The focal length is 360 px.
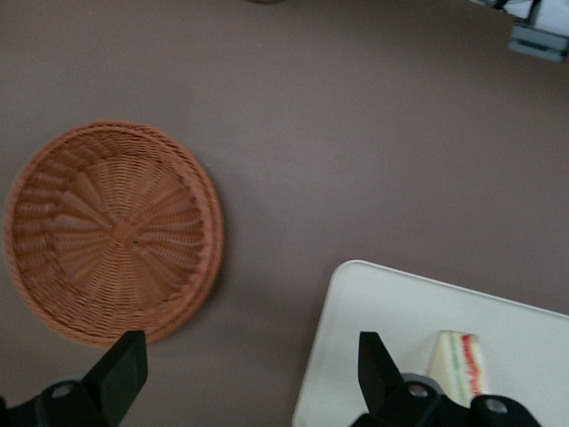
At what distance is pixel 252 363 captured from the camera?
50.0cm

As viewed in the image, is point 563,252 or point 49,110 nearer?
point 563,252

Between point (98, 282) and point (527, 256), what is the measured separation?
592 mm

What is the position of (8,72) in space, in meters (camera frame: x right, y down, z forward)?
(-0.404, -0.207, 0.529)

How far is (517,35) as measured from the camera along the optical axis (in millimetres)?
496

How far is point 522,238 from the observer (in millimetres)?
488

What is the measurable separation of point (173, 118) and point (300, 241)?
25.1 cm

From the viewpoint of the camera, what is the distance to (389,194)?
1.634 ft

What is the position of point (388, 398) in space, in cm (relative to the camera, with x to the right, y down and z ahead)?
(3.0, 5.3, 10.1)

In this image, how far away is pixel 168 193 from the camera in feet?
1.636

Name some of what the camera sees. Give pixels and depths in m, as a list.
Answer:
- sandwich (459, 365): 0.459 m
- basket (112, 230): 0.506 m

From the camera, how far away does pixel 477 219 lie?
0.491 metres

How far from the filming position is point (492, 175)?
1.614 ft

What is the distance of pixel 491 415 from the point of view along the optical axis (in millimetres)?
91

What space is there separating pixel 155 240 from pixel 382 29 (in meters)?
0.431

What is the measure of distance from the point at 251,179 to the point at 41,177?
0.281 metres

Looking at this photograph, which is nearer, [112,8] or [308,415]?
[308,415]
